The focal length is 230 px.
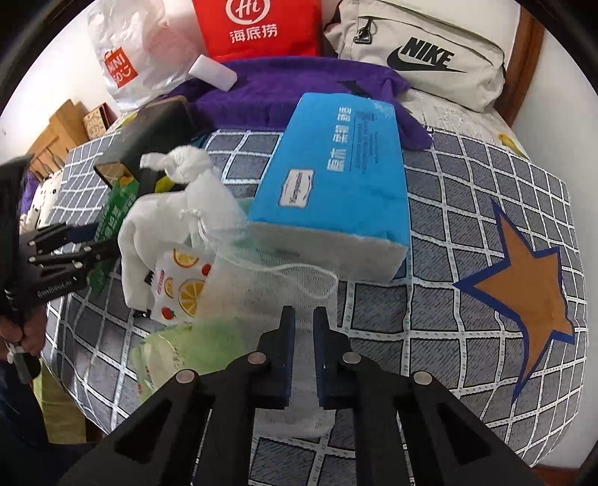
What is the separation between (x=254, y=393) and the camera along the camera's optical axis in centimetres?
6.5

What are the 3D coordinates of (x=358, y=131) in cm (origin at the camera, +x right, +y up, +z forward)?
(3.8, 8.6, 14.1)

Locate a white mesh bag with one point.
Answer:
(262, 292)

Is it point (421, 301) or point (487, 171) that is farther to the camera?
point (487, 171)

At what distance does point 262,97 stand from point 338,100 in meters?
0.17

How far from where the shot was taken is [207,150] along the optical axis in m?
0.23

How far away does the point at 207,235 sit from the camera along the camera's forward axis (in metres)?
0.12

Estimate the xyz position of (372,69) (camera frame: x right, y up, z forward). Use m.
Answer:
(0.114, 0.304, 0.276)

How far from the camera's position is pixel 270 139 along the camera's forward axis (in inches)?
9.12

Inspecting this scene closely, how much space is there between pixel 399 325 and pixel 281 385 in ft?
0.32

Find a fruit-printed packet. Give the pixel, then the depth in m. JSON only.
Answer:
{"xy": [179, 280], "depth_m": 0.126}

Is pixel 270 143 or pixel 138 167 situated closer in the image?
pixel 138 167

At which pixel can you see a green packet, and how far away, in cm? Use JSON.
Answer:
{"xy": [179, 344], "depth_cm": 11.5}

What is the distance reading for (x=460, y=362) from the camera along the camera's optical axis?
0.364 feet

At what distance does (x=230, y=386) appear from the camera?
0.201ft

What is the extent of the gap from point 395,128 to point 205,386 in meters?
0.20

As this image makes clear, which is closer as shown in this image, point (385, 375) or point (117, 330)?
point (385, 375)

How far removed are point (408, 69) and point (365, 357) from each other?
42.4 centimetres

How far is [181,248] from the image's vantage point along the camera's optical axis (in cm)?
12.5

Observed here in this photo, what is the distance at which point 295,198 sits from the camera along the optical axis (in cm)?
11.9
